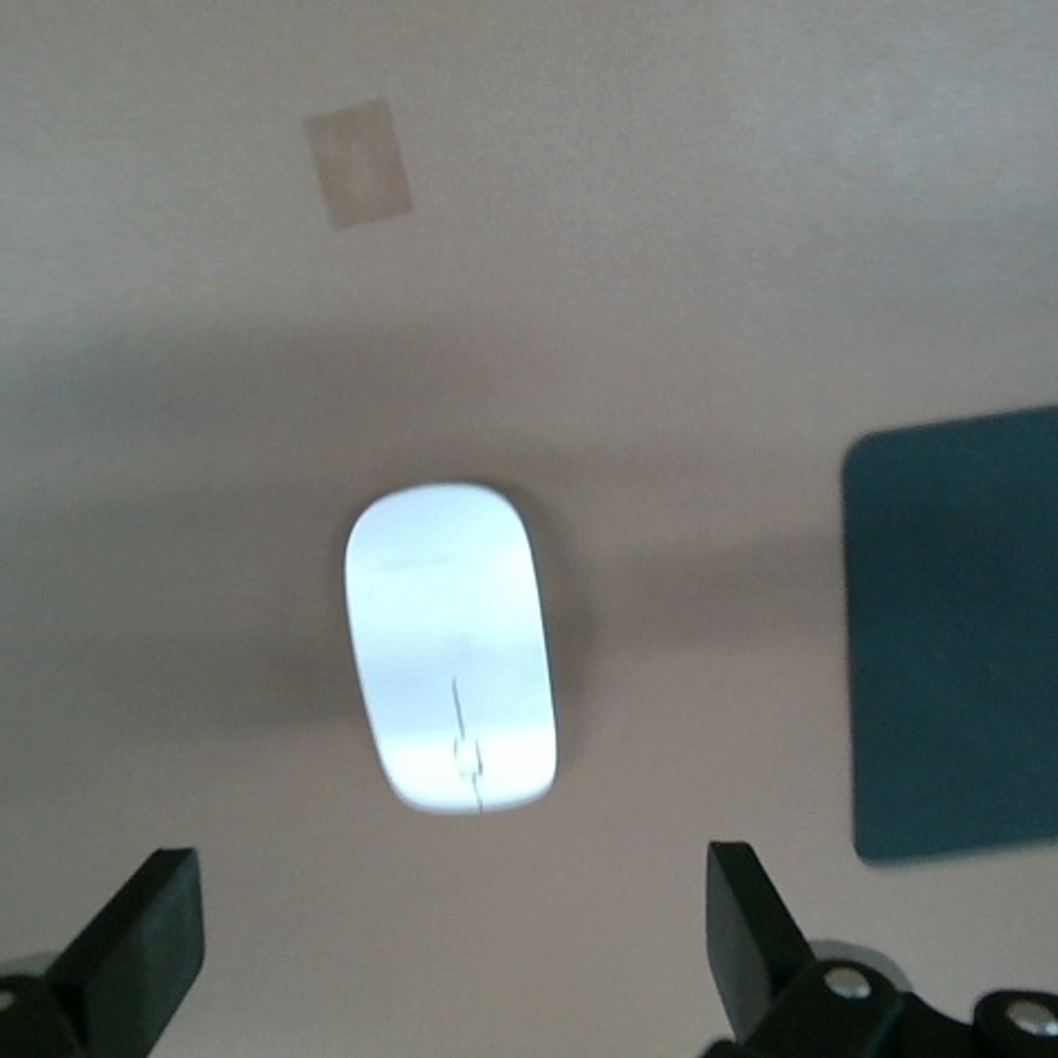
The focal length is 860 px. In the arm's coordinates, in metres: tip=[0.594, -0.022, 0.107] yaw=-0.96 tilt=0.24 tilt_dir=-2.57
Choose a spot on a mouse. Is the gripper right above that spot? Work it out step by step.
Mouse: pixel (439, 560)
Going straight down, the gripper lands at: (480, 629)
Gap right in the image ≈ -0.012 m
Gap up in the image ≈ 0.022 m
Image right, in the arm's axes = (cos(yaw), sin(yaw)) = (cos(-0.96), sin(-0.96)) = (0.574, -0.819)
Image up, in the arm's axes = (-sin(yaw), cos(yaw)) = (0.819, 0.574)
Move = gap right × image right + gap up × image up = -0.012 × (0.574, -0.819) + 0.022 × (0.819, 0.574) = (0.011, 0.022) m
Target = tip + move = (0.594, -0.022) + (0.011, 0.022) = (0.605, 0.000) m
Distance to move = √(0.011² + 0.022²) = 0.025 m
Lined up (within 0.02 m)? 0.025 ≥ 0.02, so no
